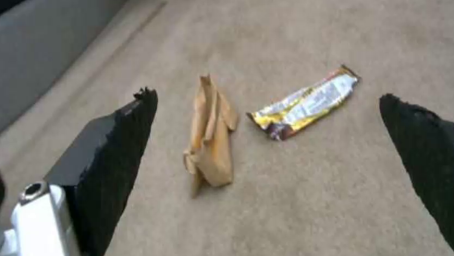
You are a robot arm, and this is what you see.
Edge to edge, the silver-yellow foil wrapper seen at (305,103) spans 6.4 centimeters.
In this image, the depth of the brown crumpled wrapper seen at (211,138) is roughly 42.7 centimeters.
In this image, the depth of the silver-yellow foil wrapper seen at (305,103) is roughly 47.3 centimeters.
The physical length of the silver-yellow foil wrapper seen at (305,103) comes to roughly 19.3 centimeters.
